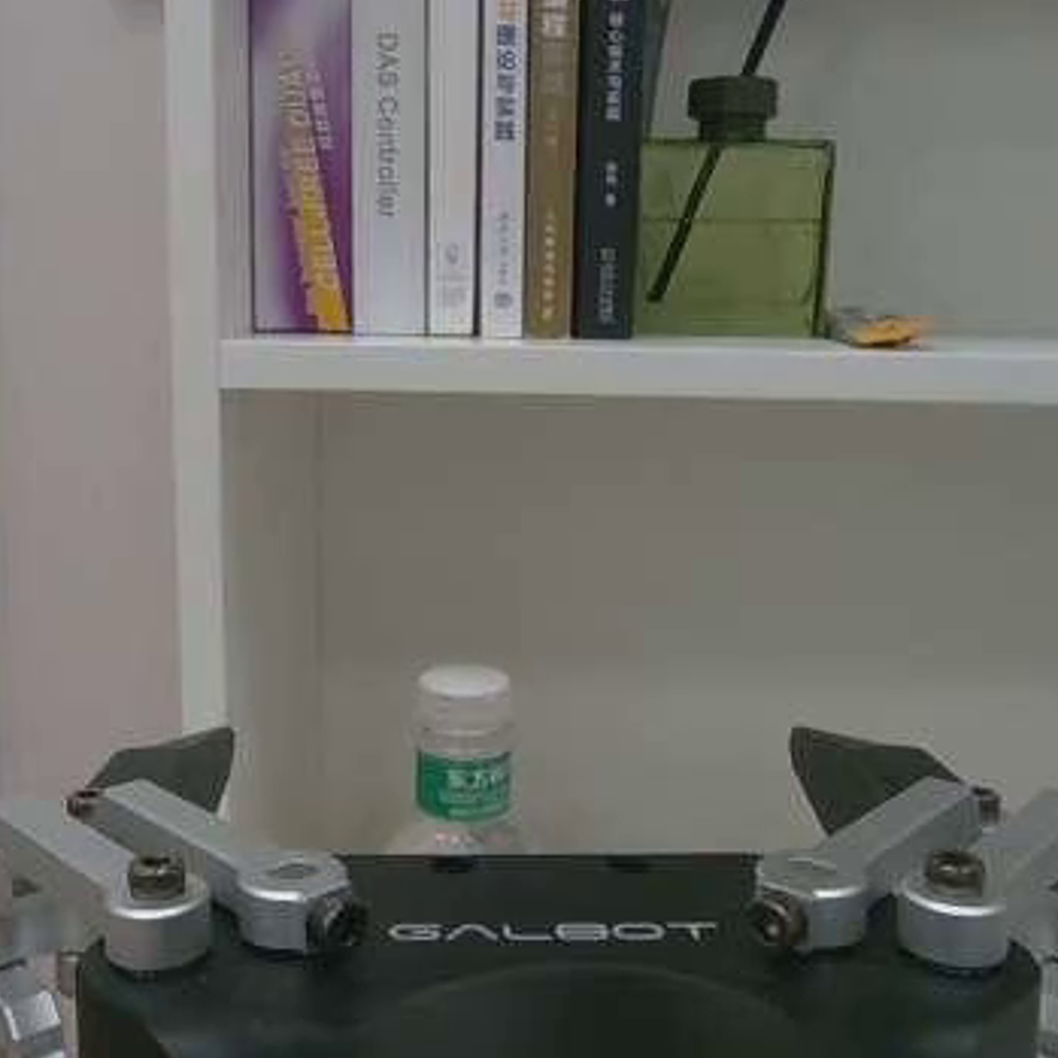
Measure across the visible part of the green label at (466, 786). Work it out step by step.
True size ≈ 3.9 cm
Edge pixels: (416, 786), (510, 786)
Size in pixels = 510 - 416 = 94 px
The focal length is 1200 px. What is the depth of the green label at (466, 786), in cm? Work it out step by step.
Depth = focal length × true size / size in pixels = 1200 × 3.9 / 94 = 49.8 cm
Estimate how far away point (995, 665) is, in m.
0.70
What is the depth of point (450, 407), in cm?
68.9
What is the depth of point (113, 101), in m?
0.68
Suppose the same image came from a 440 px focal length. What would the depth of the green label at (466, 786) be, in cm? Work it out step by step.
Depth = focal length × true size / size in pixels = 440 × 3.9 / 94 = 18.3 cm
